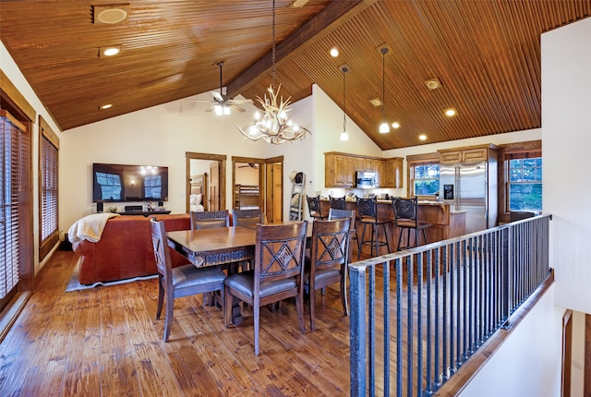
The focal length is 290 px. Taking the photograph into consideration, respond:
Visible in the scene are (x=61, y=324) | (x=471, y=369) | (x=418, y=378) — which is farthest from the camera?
(x=61, y=324)

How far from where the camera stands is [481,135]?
6.74 m

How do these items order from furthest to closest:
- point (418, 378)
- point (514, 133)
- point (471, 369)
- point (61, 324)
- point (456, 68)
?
point (514, 133) → point (456, 68) → point (61, 324) → point (471, 369) → point (418, 378)

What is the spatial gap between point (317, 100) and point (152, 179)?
4400 mm

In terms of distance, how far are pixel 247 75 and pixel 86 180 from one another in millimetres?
4207

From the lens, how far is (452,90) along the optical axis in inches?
230

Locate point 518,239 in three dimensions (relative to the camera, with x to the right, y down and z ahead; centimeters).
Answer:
(218, 40, 282)

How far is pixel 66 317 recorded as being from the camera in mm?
2787

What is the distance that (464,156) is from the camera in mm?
6574

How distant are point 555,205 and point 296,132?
3.46m

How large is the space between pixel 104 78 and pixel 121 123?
302 centimetres

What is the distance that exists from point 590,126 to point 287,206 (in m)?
6.06

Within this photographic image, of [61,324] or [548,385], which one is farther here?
[548,385]

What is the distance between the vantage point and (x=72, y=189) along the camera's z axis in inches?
241

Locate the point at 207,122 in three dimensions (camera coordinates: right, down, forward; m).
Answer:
(-2.36, -2.04, 7.73)

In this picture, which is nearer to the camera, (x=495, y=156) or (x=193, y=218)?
(x=193, y=218)

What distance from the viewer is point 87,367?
2.01 meters

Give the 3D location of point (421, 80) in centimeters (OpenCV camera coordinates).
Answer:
(254, -238, 583)

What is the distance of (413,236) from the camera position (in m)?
5.18

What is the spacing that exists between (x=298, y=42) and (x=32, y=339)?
5162 mm

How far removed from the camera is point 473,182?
21.1 feet

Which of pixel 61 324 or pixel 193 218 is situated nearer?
pixel 61 324

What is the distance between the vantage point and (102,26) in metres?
2.61
